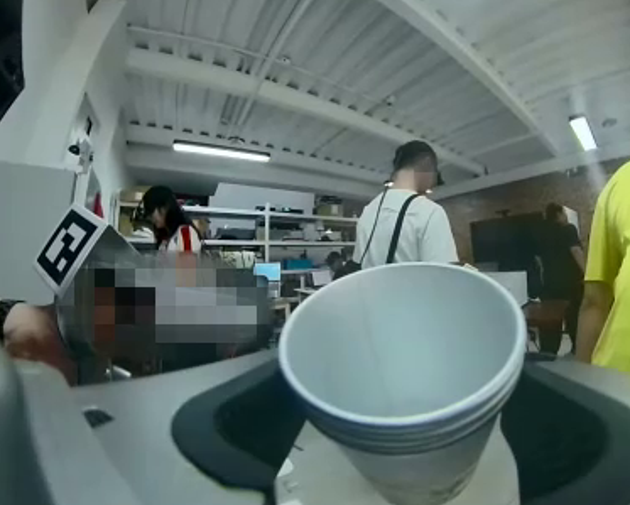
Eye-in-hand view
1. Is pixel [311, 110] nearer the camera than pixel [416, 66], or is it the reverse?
pixel [416, 66]
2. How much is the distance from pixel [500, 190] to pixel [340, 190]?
around 315cm
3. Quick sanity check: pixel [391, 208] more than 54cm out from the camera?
yes
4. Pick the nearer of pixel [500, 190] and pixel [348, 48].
pixel [348, 48]
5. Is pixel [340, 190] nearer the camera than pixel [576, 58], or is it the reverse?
pixel [576, 58]
